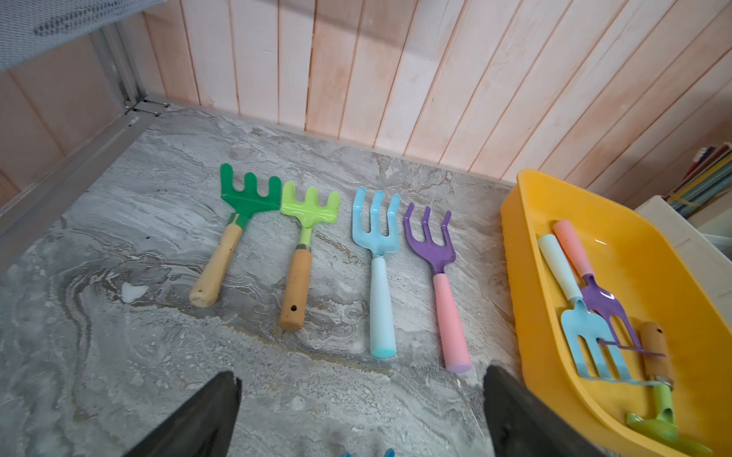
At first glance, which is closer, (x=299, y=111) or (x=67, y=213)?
(x=67, y=213)

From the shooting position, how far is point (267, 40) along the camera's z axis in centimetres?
39.1

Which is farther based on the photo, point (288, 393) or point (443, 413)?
point (443, 413)

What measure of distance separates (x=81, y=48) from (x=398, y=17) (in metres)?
0.439

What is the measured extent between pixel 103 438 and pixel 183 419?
0.598ft

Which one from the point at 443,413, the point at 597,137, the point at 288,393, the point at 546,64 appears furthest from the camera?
the point at 597,137

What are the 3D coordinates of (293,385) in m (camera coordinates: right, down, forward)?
(-0.057, 0.122, 0.220)

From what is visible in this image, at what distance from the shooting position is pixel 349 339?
0.257 m

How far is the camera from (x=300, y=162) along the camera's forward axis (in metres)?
0.400

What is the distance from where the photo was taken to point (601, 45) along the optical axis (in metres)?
0.389

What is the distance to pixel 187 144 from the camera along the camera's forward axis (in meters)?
0.366

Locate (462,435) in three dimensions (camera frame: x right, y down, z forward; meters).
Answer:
(0.092, 0.169, 0.229)

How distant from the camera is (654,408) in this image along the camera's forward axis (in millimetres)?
285

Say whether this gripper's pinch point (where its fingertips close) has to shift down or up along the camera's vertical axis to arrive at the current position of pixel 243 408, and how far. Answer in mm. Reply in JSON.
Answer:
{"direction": "down", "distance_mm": 78}

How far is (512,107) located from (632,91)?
192 mm

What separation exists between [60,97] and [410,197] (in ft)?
1.618

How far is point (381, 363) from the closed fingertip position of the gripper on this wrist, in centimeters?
17.0

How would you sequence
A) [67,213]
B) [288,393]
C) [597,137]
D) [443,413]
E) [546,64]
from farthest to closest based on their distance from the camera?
[597,137], [546,64], [67,213], [443,413], [288,393]

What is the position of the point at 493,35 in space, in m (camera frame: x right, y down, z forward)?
(0.200, -0.278, 0.383)

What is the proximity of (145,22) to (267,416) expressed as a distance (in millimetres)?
523

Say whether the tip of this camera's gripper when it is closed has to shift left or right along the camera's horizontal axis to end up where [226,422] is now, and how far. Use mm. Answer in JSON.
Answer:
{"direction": "left", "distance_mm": 45}

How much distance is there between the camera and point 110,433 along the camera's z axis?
176 mm

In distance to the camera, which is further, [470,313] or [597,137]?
[597,137]

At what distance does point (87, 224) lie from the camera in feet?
0.862

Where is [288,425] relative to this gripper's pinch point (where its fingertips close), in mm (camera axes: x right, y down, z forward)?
(-56, 91, 106)

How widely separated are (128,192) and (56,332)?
154mm

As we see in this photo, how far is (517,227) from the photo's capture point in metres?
0.343
